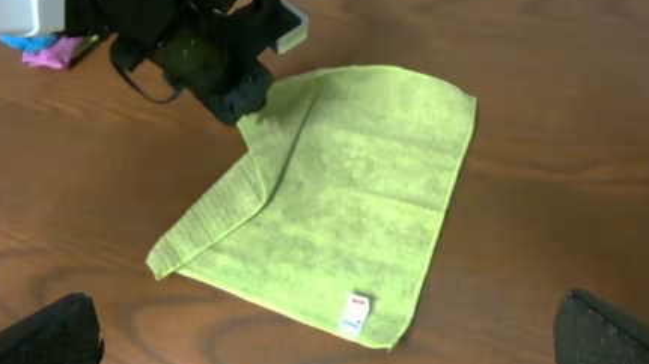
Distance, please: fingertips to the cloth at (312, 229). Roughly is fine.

40 centimetres

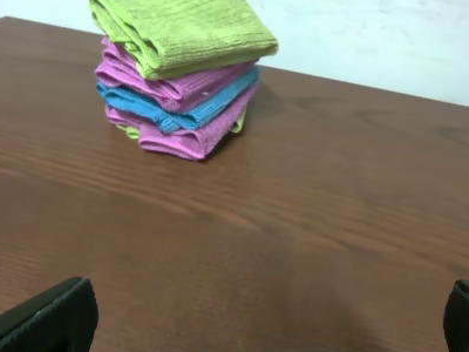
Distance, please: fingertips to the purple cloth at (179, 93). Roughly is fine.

27 centimetres

